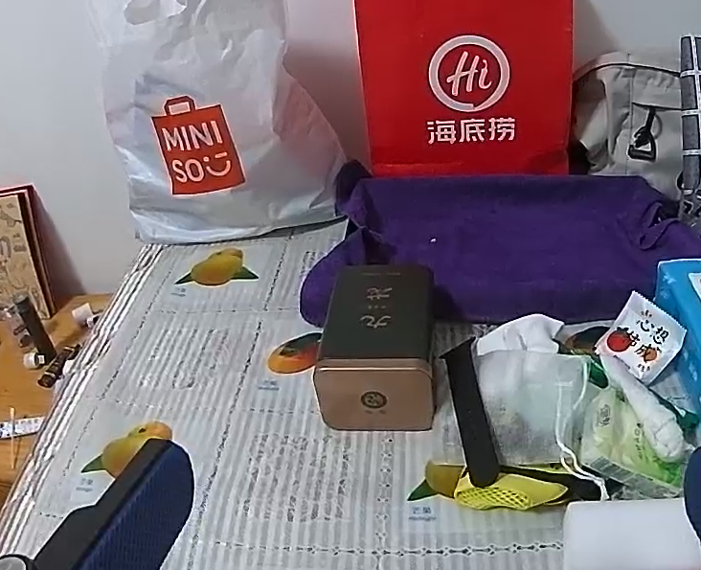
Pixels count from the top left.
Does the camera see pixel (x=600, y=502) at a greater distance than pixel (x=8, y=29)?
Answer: nope
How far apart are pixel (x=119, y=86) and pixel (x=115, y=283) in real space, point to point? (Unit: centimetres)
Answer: about 45.2 cm
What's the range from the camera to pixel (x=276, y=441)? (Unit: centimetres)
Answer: about 42.5 cm
